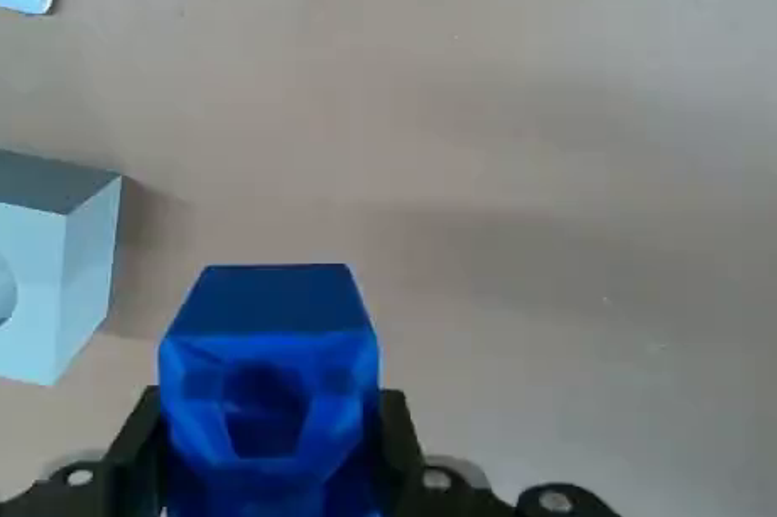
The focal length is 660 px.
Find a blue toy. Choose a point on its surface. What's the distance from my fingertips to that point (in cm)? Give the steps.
Where the fingertips would meet: at (277, 418), depth: about 15.6 cm
Blue toy: at (269, 360), depth: about 13.6 cm
Forward = object depth - fingertip depth = 13.6 - 15.6 = -2.0 cm
Right of the fingertips: about -0.1 cm
Down from the fingertips: about -1.8 cm
Total distance = sqrt(forward^2 + right^2 + down^2) = sqrt((-2.0)^2 + (-0.1)^2 + (-1.8)^2) = 2.7 cm
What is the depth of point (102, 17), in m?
0.35
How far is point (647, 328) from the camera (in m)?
0.39
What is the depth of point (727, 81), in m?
0.34
